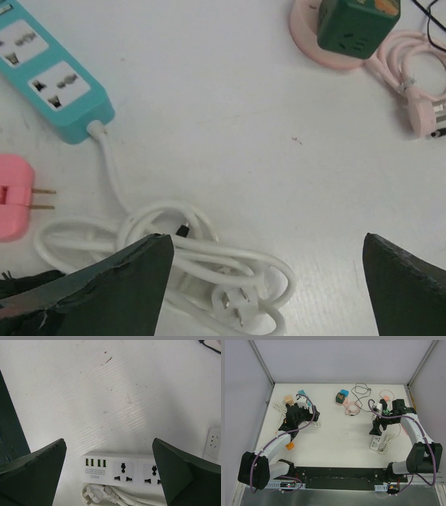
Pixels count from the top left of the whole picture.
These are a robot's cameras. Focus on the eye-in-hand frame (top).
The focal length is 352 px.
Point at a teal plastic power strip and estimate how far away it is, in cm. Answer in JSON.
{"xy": [34, 66], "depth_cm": 27.0}
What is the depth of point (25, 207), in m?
0.257
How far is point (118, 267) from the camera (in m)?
0.101
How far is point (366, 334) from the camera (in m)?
0.303
